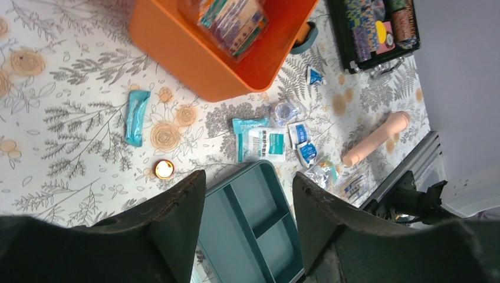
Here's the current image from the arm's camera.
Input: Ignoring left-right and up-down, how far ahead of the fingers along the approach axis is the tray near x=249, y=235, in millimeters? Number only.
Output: 65
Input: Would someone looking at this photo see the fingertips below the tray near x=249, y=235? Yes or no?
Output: no
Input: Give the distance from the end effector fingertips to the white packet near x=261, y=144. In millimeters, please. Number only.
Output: 275
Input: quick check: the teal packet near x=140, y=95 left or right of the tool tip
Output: left
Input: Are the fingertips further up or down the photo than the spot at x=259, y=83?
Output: down
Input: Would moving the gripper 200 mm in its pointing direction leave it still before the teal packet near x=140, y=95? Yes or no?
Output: no
